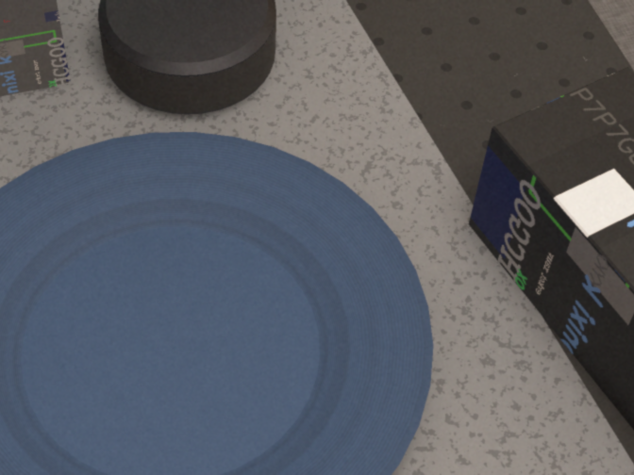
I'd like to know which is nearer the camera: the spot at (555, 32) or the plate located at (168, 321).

The plate located at (168, 321)

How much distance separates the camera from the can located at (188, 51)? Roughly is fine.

57 cm

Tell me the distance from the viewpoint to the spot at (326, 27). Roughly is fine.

63 cm

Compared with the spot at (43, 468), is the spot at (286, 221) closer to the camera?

Nope

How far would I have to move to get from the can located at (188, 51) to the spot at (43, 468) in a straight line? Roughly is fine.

20 cm

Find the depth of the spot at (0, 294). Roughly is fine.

52 cm

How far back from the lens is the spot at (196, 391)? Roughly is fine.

50 cm

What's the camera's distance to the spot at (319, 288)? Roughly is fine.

53 cm

